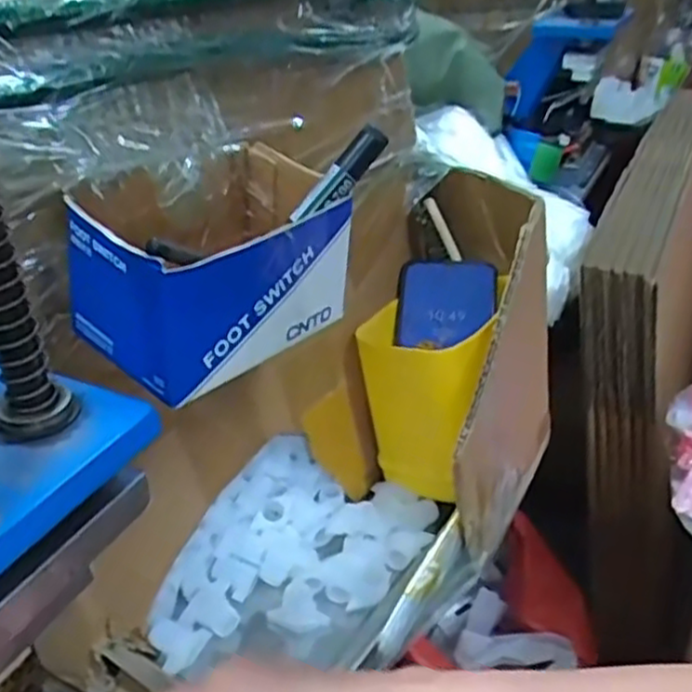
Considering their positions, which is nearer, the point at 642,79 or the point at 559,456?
the point at 559,456

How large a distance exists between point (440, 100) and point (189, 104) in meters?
0.79

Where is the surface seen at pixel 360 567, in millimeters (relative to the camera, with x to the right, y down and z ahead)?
(10, 151, 505)

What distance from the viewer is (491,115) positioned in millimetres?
1109

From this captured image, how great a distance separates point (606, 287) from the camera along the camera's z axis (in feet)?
2.50

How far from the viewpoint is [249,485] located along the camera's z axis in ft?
1.74

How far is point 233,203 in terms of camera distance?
42.2cm

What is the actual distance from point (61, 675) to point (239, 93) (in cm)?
37.0

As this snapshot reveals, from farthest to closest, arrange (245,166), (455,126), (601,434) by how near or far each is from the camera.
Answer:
(455,126) > (601,434) > (245,166)

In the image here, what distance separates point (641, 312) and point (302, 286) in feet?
1.76

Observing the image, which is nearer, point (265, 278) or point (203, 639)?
point (265, 278)

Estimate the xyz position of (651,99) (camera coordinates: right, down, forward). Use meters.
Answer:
(0.623, -0.502, 1.512)

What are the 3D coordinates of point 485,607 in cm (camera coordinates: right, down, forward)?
(19.3, 36.3, 102.6)

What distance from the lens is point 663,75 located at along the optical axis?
1554mm

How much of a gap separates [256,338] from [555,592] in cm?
75.8

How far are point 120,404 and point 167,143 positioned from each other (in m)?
0.15

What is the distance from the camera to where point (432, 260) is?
601 millimetres

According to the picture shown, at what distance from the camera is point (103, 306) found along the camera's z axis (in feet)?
1.10

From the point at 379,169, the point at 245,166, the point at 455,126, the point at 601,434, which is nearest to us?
the point at 245,166

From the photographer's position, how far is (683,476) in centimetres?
72.6

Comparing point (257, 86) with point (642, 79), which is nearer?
point (257, 86)

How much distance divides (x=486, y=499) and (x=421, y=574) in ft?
0.24

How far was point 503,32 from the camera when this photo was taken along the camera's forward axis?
1196 mm
